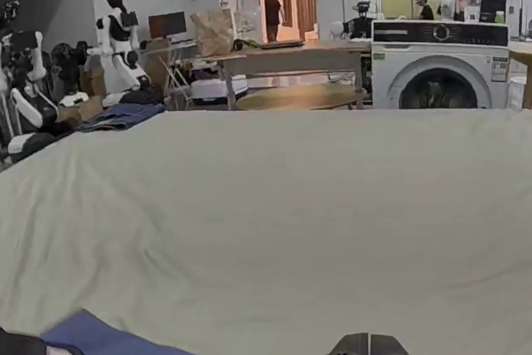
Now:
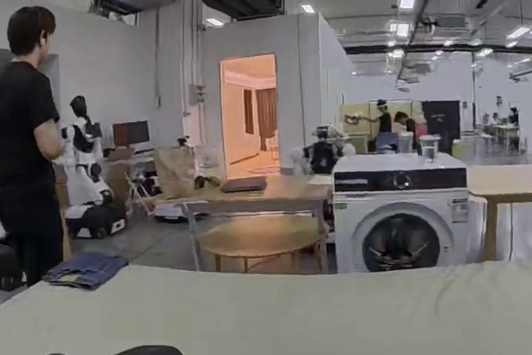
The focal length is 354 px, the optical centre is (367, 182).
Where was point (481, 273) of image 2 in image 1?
[518, 114]
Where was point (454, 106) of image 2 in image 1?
[500, 5]
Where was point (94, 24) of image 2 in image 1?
out of view
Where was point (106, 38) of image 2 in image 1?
out of view
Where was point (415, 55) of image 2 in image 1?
out of view
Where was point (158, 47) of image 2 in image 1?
out of view
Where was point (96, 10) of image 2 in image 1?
out of view
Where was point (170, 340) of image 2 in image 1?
[199, 152]
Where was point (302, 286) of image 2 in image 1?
[336, 115]
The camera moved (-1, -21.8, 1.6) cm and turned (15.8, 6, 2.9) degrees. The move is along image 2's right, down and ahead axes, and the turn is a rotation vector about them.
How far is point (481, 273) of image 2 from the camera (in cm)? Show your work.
Match in image 1: (518, 114)
Lens distortion: too large to triangulate
Estimated depth ≈ 104.1 cm
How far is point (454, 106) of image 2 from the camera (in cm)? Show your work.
Match in image 1: (500, 5)
Lens distortion: too large to triangulate
Estimated depth ≈ 766.8 cm
